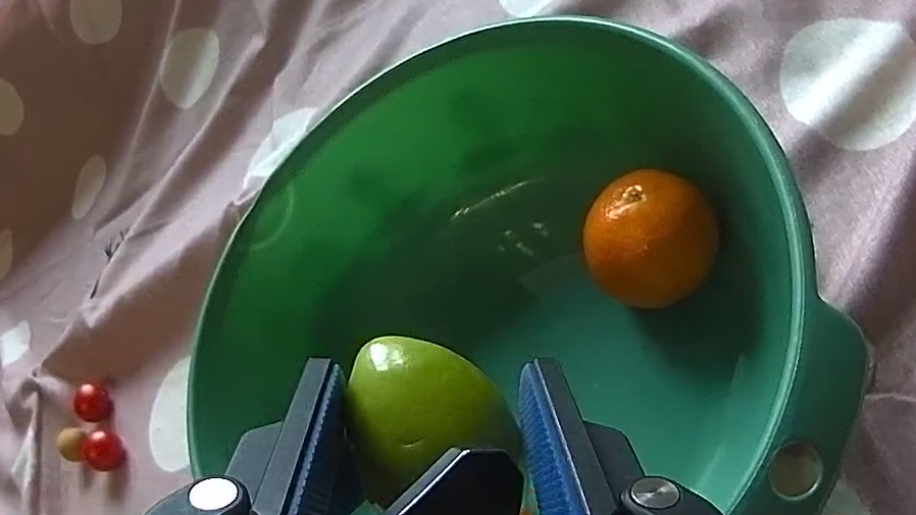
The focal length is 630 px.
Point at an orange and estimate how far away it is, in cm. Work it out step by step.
Pixel: (651, 240)
Edges: (600, 288), (699, 189)
Span in the image = √((699 - 600)² + (288 - 189)²) = 140 px
Real span ≈ 4.5 cm
Depth = focal length · real span / span in the image = 630 · 4.5 / 140 = 20.2 cm
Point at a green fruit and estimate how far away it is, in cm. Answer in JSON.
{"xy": [424, 412], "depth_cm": 11.2}
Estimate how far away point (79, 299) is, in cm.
48.3
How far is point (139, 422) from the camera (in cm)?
35.8
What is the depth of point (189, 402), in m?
0.20
